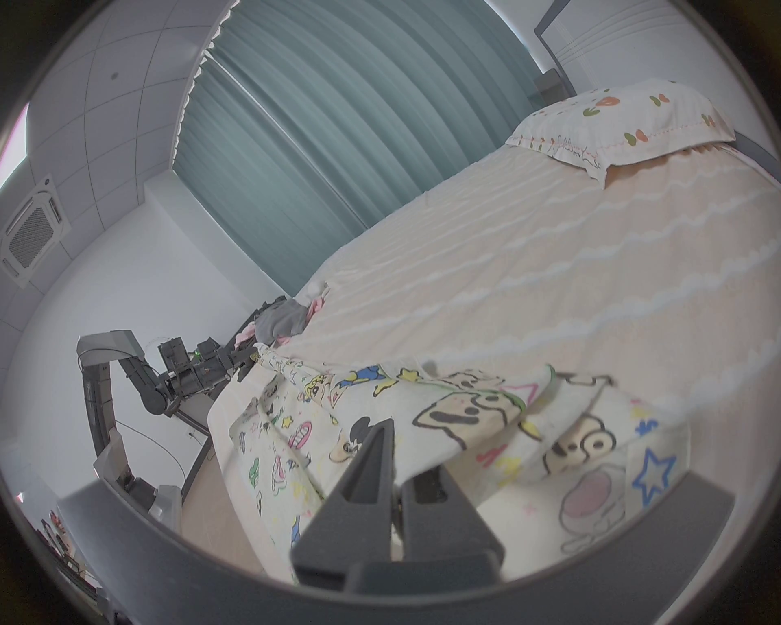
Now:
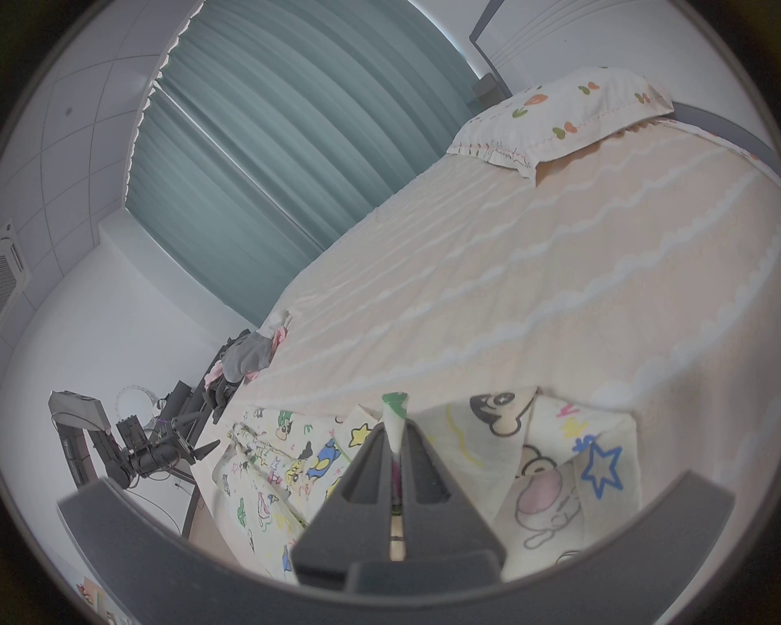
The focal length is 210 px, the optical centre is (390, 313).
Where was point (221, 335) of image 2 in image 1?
[255, 299]
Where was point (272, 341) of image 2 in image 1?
[308, 310]
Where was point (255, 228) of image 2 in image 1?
[301, 200]
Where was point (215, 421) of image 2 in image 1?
[239, 379]
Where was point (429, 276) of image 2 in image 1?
[487, 263]
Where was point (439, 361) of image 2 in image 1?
[494, 349]
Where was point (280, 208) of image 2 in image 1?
[328, 182]
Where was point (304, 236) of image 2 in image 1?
[349, 212]
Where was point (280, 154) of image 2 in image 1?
[333, 128]
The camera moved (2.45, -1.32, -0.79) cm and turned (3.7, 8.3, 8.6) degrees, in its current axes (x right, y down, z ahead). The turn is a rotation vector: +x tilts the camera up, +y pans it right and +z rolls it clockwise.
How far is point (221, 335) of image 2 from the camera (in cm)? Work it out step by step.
Match in image 1: (255, 299)
Lens distortion: too large to triangulate
Estimated depth ~ 214.0 cm
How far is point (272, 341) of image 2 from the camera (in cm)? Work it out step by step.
Match in image 1: (308, 310)
Lens distortion: too large to triangulate
Estimated depth ~ 62.6 cm
